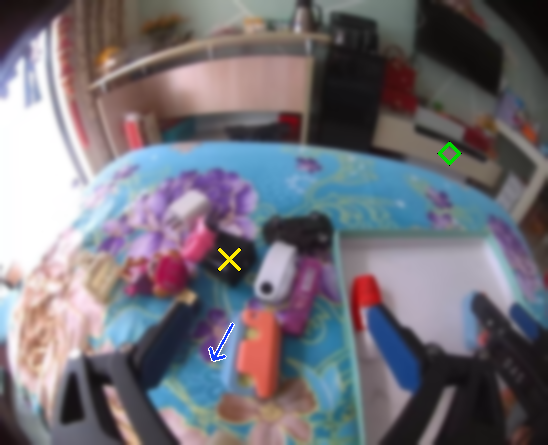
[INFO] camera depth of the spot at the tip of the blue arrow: 6 in.
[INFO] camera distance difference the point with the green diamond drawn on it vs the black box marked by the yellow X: 33 in.
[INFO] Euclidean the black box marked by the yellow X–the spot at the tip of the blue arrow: 3 in.
